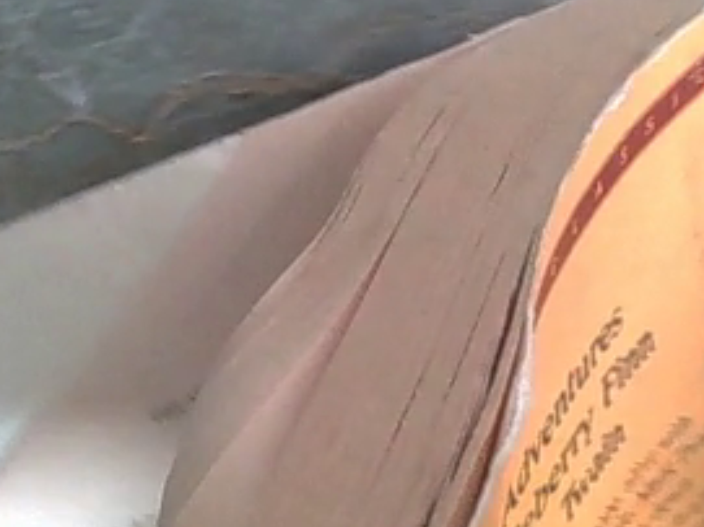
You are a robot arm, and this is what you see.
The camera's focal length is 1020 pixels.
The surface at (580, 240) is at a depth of 10.6 centimetres.
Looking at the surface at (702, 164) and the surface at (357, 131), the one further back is the surface at (357, 131).
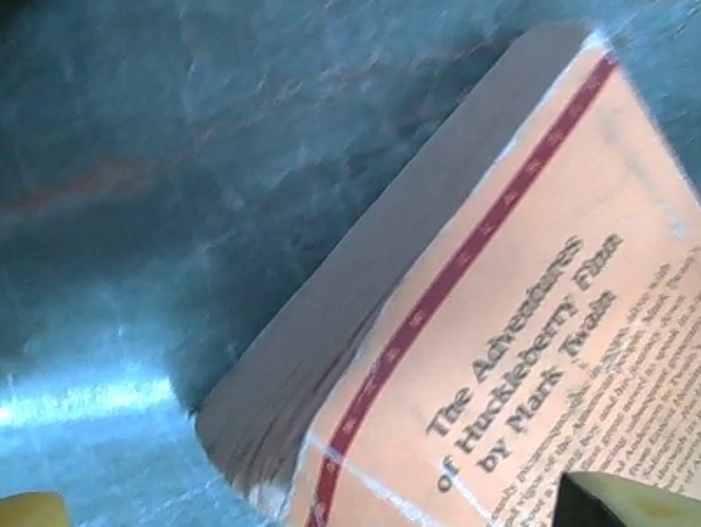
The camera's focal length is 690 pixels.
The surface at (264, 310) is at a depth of 13.5 centimetres.
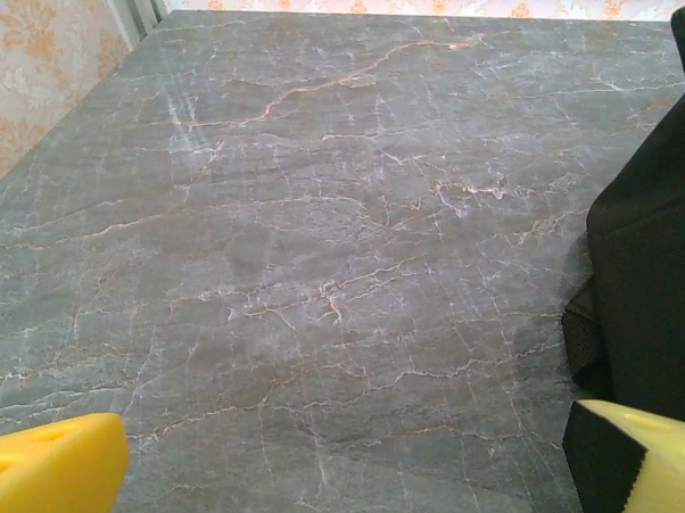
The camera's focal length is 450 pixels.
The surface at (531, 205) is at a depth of 23.2 centimetres.
